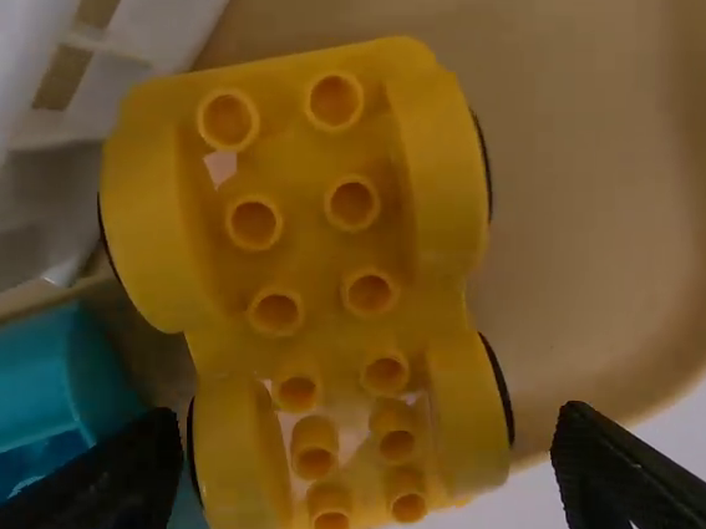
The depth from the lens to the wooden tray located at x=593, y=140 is 10.2 centimeters.
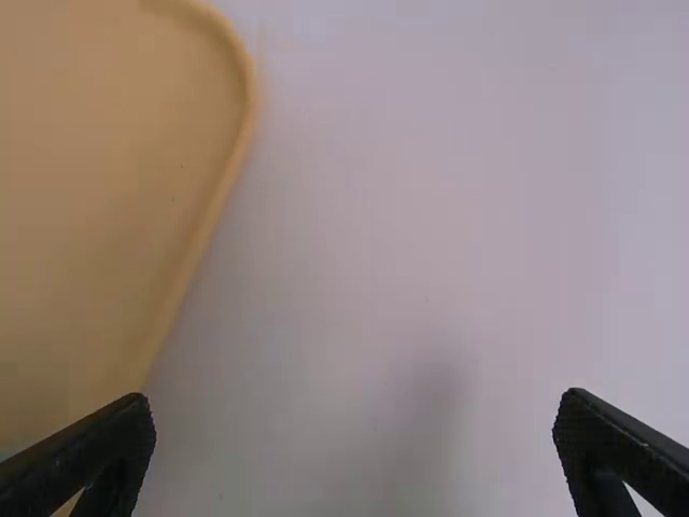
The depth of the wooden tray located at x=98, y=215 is 11.4 centimeters.
